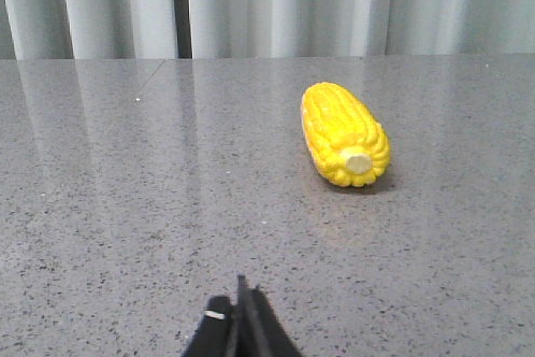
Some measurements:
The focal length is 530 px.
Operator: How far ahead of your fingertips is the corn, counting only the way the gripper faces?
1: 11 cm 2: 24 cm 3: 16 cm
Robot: 2
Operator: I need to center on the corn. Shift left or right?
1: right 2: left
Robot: 1
